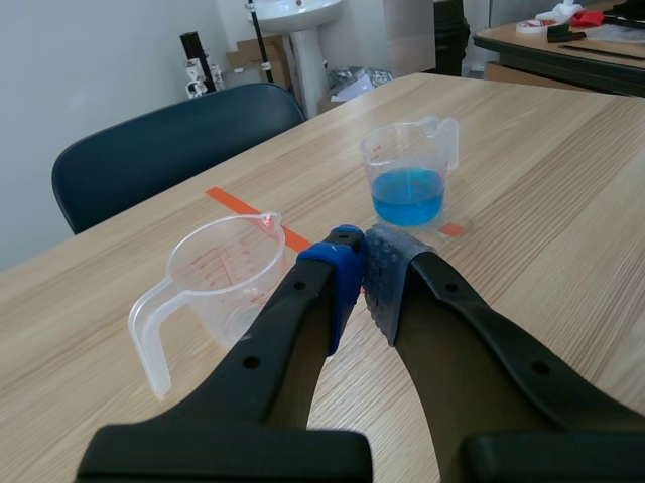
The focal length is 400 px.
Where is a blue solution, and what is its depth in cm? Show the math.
Location: (406, 193)
Edges: (372, 197), (442, 197)
Apparent size = 442 - 372 = 70 px
True size: about 7.2 cm
Distance from the camera = focal length * true size / apparent size = 400 * 7.2 / 70 = 41.1 cm
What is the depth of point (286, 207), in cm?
50.2
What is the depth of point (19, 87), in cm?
137.7
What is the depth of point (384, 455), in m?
0.25
